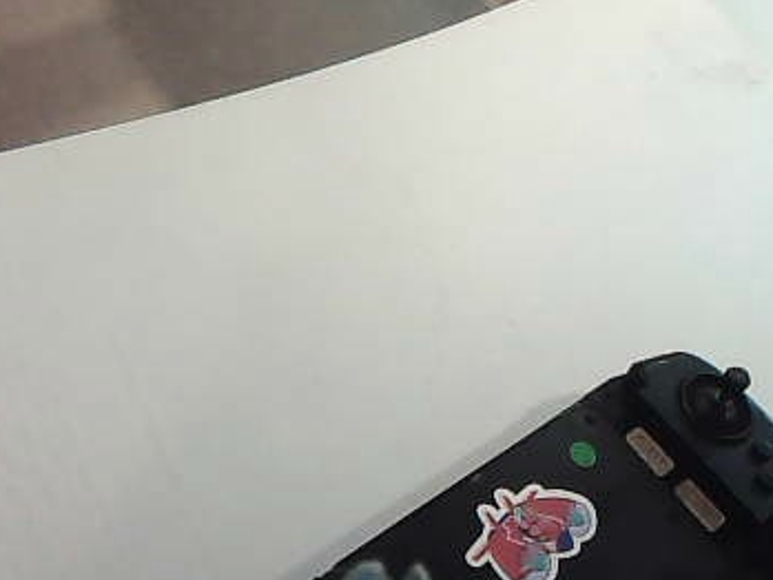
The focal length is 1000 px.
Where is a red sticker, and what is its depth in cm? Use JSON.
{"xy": [528, 530], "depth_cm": 33.6}
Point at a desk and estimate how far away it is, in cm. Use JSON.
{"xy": [202, 339], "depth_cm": 37.1}
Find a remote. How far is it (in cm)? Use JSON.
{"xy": [645, 563], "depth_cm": 34.4}
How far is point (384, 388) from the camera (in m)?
0.387
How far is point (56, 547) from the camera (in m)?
0.311
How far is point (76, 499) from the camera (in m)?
0.321
